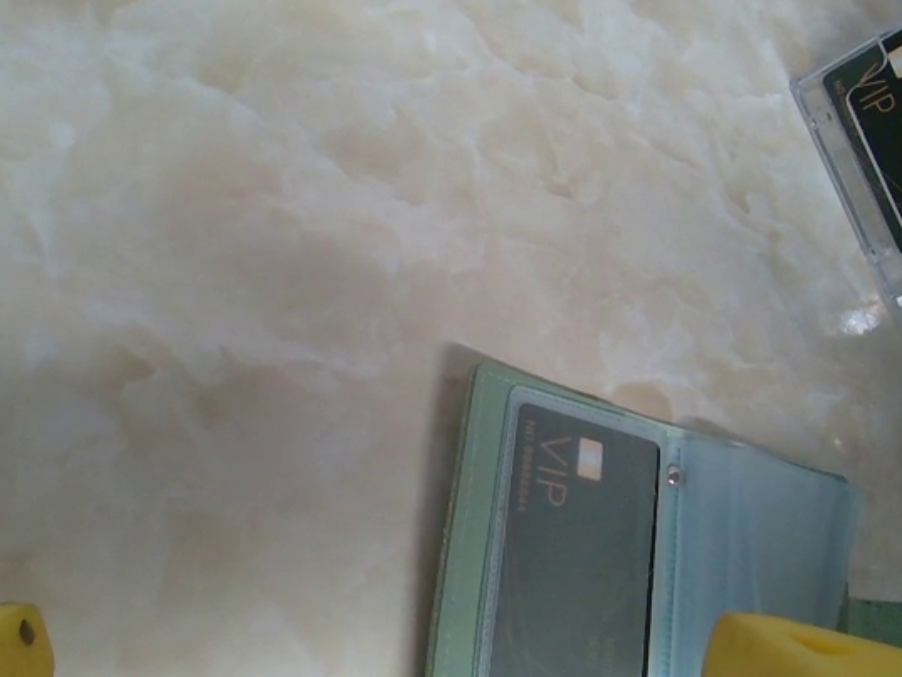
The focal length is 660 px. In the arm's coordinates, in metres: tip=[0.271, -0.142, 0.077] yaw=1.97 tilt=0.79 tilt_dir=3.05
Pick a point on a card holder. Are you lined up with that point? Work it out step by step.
Card holder: pixel (761, 546)
Spot straight below the gripper: (253, 604)
Offset right in the picture ≈ 0.161 m
Offset up in the picture ≈ 0.014 m
Picture right, in the arm's axes = (cos(yaw), sin(yaw)) = (cos(1.97), sin(1.97)) = (-0.389, 0.921)
Picture up, in the arm's axes = (-sin(yaw), cos(yaw)) = (-0.921, -0.389)
Move = offset right · picture right + offset up · picture up = 0.161 · (-0.389, 0.921) + 0.014 · (-0.921, -0.389) = (-0.076, 0.143) m
Goal = tip + move = (0.271, -0.142) + (-0.076, 0.143) = (0.195, 0.001) m
Distance to move = √((-0.076)² + 0.143²) = 0.162 m
Lined up (within 0.02 m)? 0.162 ≥ 0.02, so no
